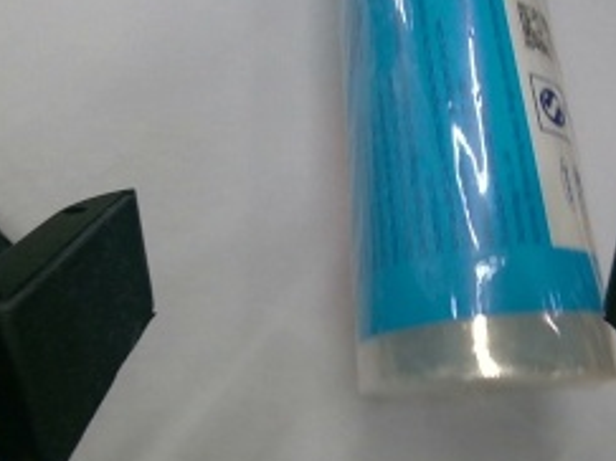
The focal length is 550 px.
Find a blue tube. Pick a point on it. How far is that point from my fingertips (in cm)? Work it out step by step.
Where the fingertips would meet: pixel (391, 243), depth ≈ 11.2 cm
Blue tube: pixel (465, 158), depth ≈ 12.3 cm
Forward = object depth - fingertip depth = 12.3 - 11.2 = 1.1 cm
Right of the fingertips ≈ 1.8 cm
Down from the fingertips ≈ -1.9 cm
Total distance = √(forward² + right² + down²) = √(1.1² + 1.8² + (-1.9)²) = 2.8 cm
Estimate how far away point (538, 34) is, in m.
0.14
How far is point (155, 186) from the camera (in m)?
0.18
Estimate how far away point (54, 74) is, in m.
0.19
